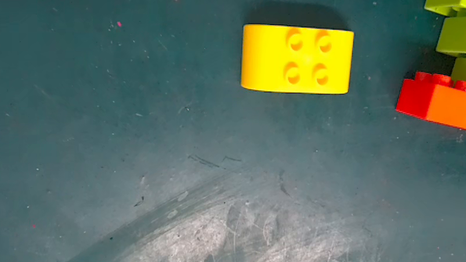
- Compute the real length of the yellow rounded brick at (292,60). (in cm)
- Approx. 5.9 cm.
